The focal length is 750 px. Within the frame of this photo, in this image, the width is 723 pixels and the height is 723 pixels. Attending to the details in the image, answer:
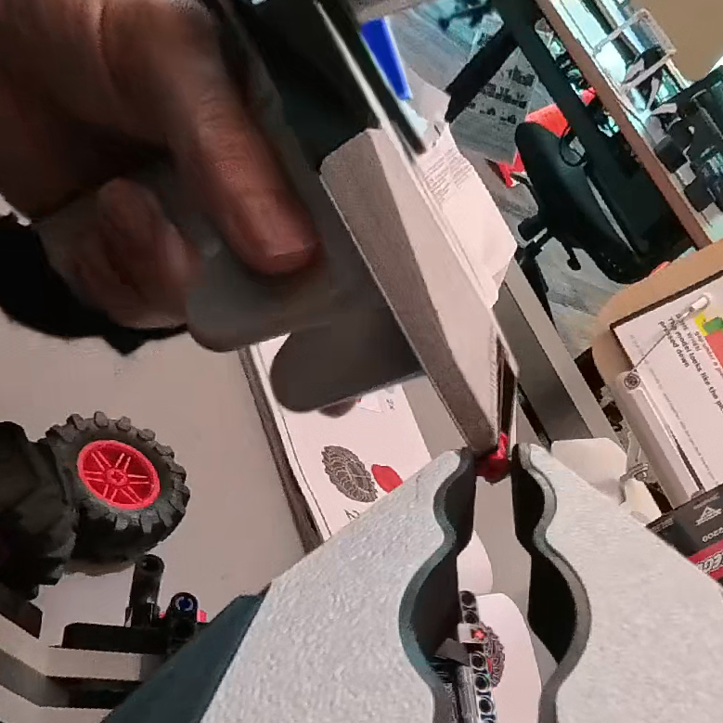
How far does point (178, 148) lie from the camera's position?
180mm

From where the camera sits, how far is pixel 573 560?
9.4 cm

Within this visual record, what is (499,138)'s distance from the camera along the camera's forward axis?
3023 millimetres

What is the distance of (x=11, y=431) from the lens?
19.4cm

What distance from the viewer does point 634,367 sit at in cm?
54.6

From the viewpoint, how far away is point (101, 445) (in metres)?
0.305

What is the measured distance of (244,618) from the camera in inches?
3.53

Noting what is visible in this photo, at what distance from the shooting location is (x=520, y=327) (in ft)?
2.467

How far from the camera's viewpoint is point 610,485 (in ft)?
2.133
